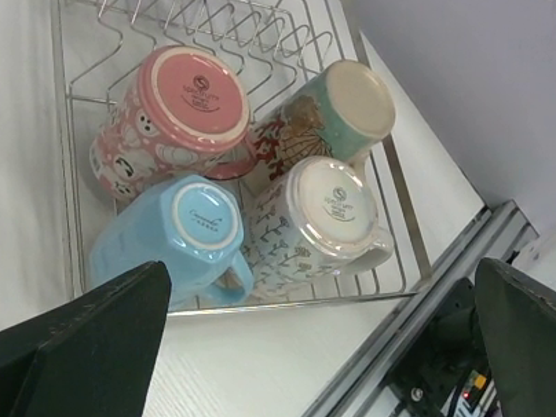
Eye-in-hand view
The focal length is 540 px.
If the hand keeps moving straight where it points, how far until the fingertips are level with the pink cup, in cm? around 19.6 cm
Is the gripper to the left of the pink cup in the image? no
